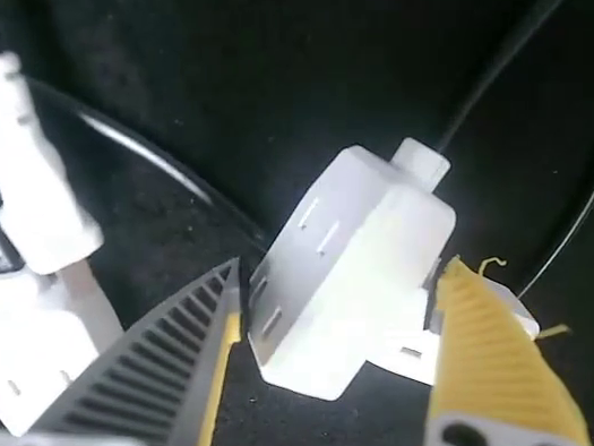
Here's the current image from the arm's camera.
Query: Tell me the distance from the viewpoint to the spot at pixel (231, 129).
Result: Maybe 0.108m.
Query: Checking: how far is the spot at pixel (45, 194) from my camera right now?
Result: About 0.094m.
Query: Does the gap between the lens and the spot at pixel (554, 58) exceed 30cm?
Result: Nope.
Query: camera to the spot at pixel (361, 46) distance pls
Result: 0.101m from the camera.
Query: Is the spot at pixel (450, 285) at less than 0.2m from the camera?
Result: Yep.
